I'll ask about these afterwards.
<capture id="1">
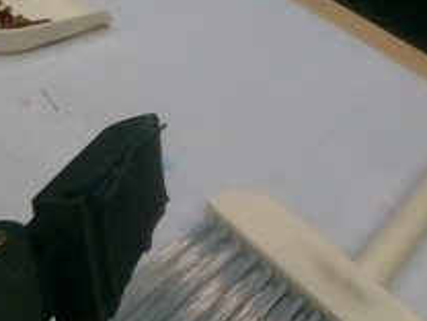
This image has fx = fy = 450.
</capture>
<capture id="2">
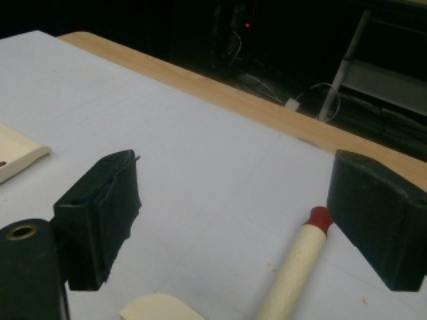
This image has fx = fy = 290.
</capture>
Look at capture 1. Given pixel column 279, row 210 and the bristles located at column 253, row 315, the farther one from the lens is pixel column 279, row 210.
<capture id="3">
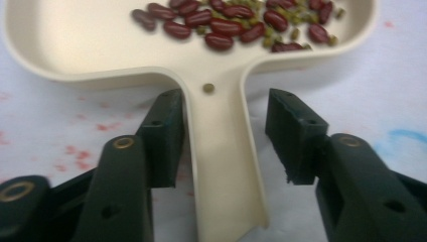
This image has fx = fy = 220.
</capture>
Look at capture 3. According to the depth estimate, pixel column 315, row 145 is 6.8 centimeters from the camera.
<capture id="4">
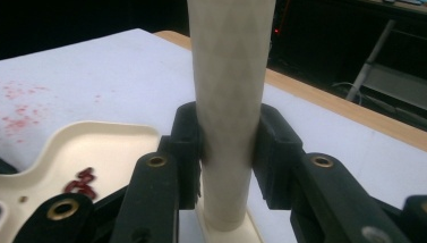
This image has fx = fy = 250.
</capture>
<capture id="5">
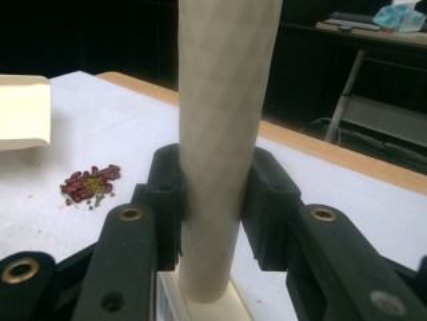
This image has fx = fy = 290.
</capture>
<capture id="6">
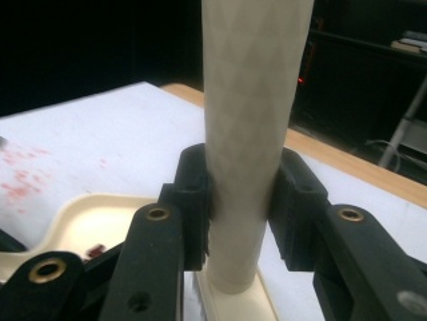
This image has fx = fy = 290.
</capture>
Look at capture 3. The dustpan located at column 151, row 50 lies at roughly 10.4 centimeters from the camera.
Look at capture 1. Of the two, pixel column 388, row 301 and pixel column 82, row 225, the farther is pixel column 388, row 301.
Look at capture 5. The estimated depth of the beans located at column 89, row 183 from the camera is 34.3 centimeters.
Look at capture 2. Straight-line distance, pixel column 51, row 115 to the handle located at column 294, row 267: 32.8 centimeters.
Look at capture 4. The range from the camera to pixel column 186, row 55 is 48.2 centimeters.
